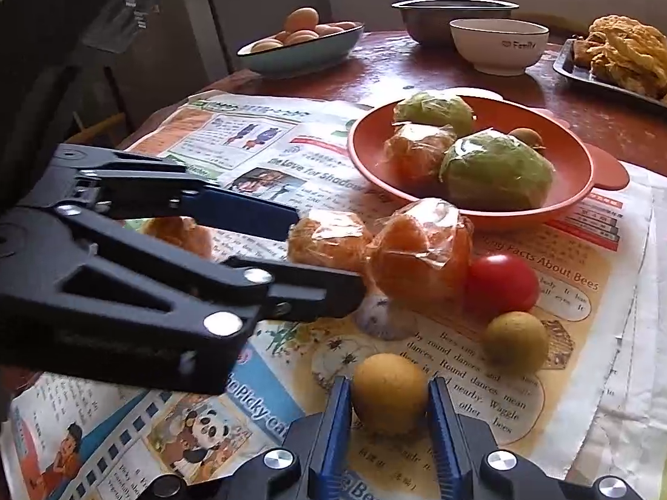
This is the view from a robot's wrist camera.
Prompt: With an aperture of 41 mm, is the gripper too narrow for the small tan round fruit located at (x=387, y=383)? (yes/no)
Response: no

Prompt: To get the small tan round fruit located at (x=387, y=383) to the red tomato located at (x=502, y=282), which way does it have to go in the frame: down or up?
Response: up

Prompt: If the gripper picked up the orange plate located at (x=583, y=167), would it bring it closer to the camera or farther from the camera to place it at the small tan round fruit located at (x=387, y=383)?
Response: closer

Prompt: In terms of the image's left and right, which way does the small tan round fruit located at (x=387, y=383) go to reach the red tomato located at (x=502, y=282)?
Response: right

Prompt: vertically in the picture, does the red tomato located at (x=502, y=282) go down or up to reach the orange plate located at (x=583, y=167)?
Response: up

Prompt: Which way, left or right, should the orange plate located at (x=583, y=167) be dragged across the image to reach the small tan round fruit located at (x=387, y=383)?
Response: left

